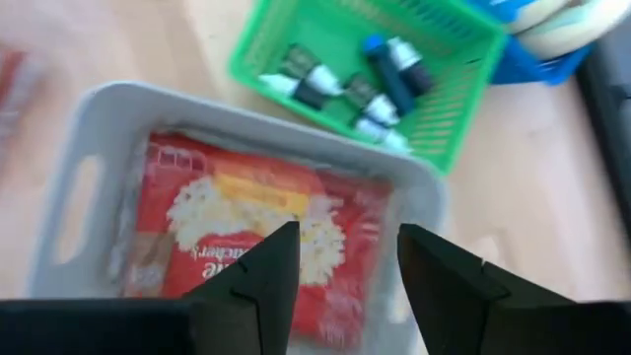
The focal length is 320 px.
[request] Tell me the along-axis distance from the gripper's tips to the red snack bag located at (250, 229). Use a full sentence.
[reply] Moving straight along its axis, the tool tip reaches the level of the red snack bag located at (250, 229) after 9.1 centimetres.
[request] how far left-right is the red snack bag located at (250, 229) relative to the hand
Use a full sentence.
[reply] Measured sideways from the fingers, the position of the red snack bag located at (250, 229) is 5.5 centimetres to the left.
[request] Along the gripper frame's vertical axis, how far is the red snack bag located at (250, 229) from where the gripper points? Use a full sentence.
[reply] The gripper's vertical error to the red snack bag located at (250, 229), expressed in its own frame, is 4.9 centimetres down.
